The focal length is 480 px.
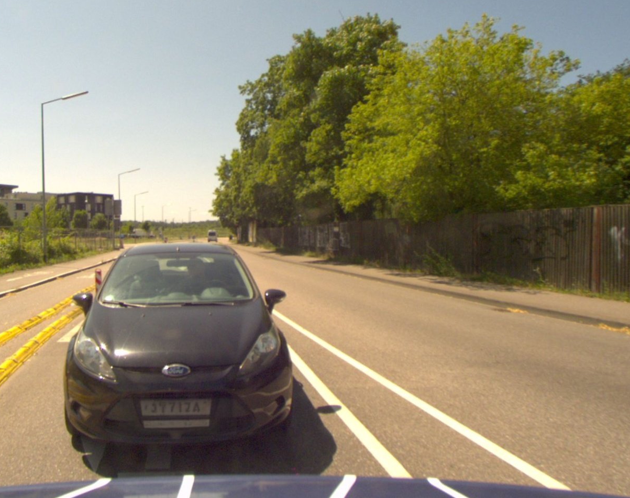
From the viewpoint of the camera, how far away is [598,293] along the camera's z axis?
13.0 meters

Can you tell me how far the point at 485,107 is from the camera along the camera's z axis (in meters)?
16.4

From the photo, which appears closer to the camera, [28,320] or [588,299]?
[28,320]

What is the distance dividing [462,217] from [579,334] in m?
7.94

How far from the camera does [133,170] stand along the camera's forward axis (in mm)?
49269

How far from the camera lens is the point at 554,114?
15.6 m

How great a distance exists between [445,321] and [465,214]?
7.47 meters

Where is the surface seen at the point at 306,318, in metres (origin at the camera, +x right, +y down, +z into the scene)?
(-0.28, 1.38, 9.84)

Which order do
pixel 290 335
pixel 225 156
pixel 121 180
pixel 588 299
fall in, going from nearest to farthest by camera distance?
pixel 290 335 < pixel 588 299 < pixel 121 180 < pixel 225 156

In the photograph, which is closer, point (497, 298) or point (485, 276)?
point (497, 298)

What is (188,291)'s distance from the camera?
4.77 meters

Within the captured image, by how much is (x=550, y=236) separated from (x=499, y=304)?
3.08 metres

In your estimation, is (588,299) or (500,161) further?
(500,161)

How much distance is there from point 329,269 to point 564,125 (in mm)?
9391

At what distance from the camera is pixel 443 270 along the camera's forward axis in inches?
676

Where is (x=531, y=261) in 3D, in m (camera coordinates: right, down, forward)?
(5.41, 0.30, 14.74)

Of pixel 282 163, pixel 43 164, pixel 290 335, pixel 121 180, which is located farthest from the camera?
pixel 121 180

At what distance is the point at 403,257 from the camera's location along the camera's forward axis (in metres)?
20.8

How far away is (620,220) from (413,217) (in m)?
7.22

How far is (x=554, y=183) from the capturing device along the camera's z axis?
1412 cm

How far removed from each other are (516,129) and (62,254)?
23.1 meters

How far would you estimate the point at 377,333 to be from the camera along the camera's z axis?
340 inches

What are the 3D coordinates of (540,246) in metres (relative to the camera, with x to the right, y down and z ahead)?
(5.54, -0.10, 14.48)
